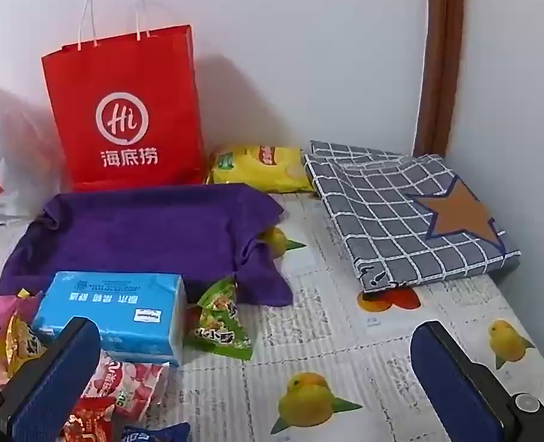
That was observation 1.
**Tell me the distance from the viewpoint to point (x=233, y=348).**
I'd say 36.3cm.

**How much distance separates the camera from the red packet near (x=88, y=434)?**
I'd estimate 24.1cm.

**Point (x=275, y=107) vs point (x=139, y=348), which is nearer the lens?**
The closer one is point (x=139, y=348).

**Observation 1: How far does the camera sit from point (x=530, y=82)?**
About 41.4cm from the camera.

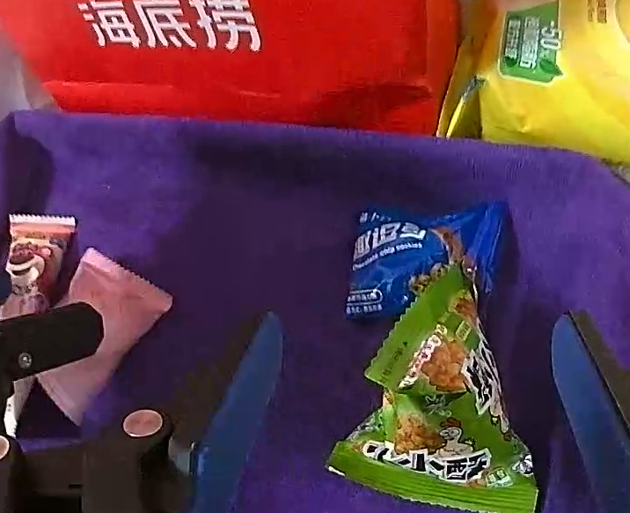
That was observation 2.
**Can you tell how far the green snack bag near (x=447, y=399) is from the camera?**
Close to 14.5cm.

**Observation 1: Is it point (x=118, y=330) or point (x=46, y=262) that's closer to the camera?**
Point (x=118, y=330) is closer.

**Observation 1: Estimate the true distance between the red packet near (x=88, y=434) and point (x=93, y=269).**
Best guess: 25.2cm.

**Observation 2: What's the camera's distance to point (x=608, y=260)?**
17.6cm or so.

